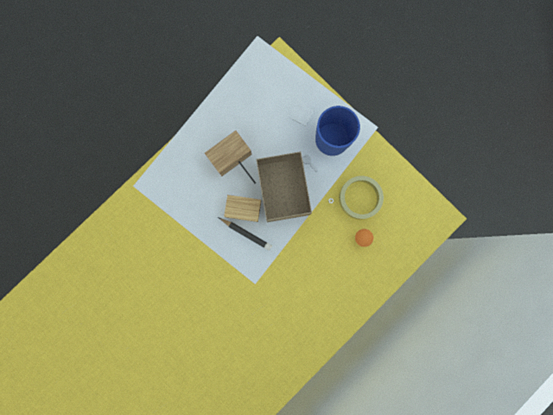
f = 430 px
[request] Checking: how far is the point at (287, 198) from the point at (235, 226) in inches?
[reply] 5
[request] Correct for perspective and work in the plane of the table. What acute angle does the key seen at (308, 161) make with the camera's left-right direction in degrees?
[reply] 50
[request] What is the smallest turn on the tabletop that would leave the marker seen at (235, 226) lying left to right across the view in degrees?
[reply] 30
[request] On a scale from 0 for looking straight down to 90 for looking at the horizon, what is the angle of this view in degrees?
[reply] 5
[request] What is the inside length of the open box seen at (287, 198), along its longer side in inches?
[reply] 5
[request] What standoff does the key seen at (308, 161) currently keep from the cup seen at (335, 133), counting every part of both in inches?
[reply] 1
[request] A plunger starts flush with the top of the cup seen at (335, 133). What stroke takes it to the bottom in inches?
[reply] 4
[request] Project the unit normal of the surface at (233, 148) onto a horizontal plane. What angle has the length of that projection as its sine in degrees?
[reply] 0
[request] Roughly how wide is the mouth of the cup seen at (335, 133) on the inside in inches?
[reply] 3
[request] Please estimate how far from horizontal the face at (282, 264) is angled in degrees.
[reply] 0
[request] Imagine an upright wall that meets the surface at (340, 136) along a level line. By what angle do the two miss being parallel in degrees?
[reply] 90
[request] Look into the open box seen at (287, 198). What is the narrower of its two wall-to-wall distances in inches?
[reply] 4
